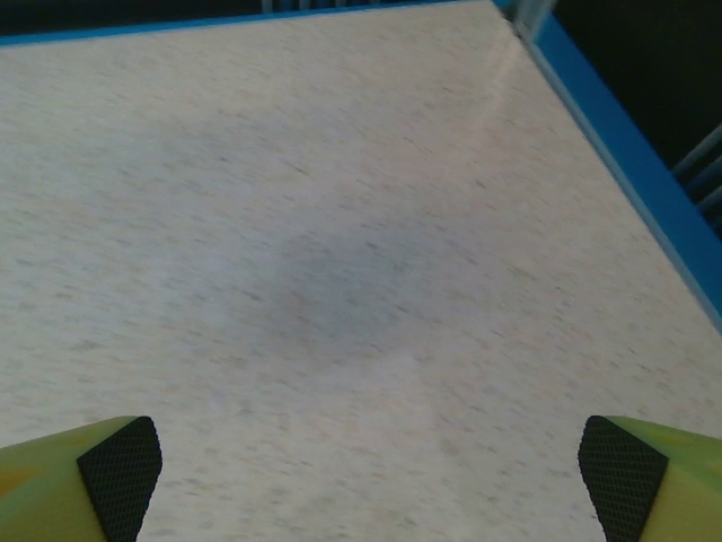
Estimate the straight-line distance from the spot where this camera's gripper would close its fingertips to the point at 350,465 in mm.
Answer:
163

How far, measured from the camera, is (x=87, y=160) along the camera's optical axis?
0.318 metres

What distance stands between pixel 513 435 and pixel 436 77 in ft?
1.006

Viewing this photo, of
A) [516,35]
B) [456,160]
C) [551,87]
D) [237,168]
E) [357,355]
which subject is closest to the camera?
[357,355]

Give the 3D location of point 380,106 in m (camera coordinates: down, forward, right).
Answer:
(-0.142, 0.372, 0.015)

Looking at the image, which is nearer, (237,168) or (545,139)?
(237,168)

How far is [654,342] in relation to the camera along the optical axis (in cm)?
29.2

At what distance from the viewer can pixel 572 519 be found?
0.237 meters

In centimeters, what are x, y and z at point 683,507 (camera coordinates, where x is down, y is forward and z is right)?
(3.4, 6.4, 4.7)

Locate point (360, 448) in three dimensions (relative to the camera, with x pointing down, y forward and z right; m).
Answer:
(0.096, 0.245, -0.001)

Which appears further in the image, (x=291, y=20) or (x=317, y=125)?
(x=291, y=20)

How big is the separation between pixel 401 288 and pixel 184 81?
0.253 meters

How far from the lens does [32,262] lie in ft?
0.913

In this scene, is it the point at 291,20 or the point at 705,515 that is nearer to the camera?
the point at 705,515

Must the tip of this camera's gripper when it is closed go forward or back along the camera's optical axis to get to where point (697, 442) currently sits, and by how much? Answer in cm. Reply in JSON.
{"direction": "back", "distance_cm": 1.8}

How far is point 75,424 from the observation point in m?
0.237

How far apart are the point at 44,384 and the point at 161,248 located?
10.2cm

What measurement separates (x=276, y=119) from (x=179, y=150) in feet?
0.260

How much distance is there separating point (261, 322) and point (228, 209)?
0.293 ft

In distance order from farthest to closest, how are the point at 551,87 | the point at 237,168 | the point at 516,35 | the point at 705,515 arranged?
the point at 516,35
the point at 551,87
the point at 237,168
the point at 705,515

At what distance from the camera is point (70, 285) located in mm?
273

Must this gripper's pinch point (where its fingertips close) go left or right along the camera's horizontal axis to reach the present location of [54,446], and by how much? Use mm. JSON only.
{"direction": "left", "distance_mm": 54}

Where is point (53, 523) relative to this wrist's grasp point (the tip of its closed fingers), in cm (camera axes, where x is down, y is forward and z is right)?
(0.2, -2.9, -4.7)

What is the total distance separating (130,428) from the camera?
84 millimetres

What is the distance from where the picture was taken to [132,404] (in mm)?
244

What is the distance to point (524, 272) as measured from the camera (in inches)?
12.14

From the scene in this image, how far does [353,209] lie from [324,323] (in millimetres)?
90
